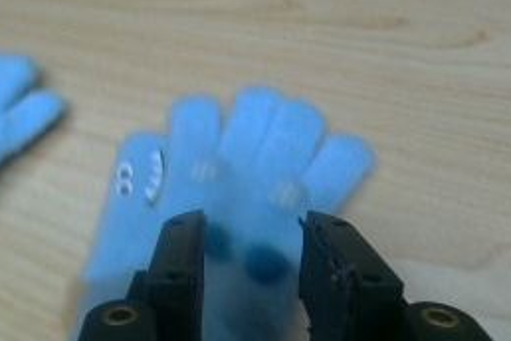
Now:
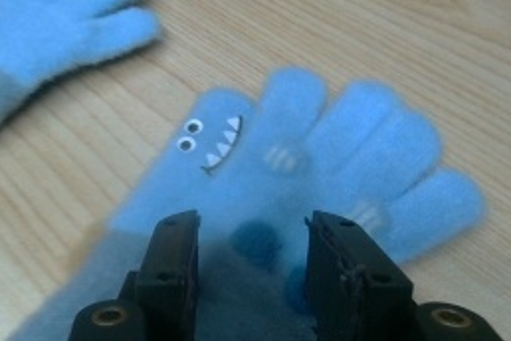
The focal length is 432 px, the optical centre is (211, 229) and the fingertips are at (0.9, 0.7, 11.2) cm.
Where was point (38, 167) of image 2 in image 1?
[1, 255]
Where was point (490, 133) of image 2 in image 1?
[355, 95]
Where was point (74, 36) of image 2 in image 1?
out of view
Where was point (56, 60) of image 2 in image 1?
out of view
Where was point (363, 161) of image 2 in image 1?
[269, 151]
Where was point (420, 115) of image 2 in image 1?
[299, 99]
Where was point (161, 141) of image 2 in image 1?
[101, 194]
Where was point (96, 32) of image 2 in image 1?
[8, 123]
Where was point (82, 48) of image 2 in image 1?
[2, 141]
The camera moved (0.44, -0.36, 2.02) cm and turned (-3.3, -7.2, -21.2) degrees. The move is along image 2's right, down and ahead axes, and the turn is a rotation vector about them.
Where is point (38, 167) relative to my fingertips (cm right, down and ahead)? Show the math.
In image 1: (1, 255)
Lens distortion: small
With the camera's turn undone = (1, 255) rotated by (3.3, 7.2, 21.2) degrees = (72, 166)
Shift in x = 72 - 38 = 34 px
Pixels from centre = 72 - 211 = -139 px
Depth = (focal length * move right - pixels from centre * move ahead) / shift = (432 * 0.44 - (-139) * 2.02) / 34 = (190.08 - (-280.78)) / 34 = 470.86 / 34 = 13.8 cm
Right of the camera = (x - centre x) * depth / focal length = (38 - 211) * 13.8 / 432 = -5.5 cm
Down from the camera = (y - centre y) * depth / focal length = (167 - 229) * 13.8 / 432 = -2.0 cm
From the fingertips = (right, down, depth) - fingertips = (-5.5, -2.0, 13.8) - (0.9, 0.7, 11.2) = (-6.4, -2.7, 2.6) cm
Between the fingers? no
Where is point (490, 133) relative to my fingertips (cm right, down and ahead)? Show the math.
In image 1: (355, 95)
Lens distortion: small, but the shift is too small to rely on once the turn is undone
Depth ≈ 13.9 cm
Right of the camera = (x - centre x) * depth / focal length = (490 - 211) * 13.9 / 432 = 9.0 cm
Down from the camera = (y - centre y) * depth / focal length = (133 - 229) * 13.9 / 432 = -3.1 cm
From the fingertips = (right, down, depth) - fingertips = (9.0, -3.1, 13.9) - (0.9, 0.7, 11.2) = (8.1, -3.8, 2.7) cm
Between the fingers? no
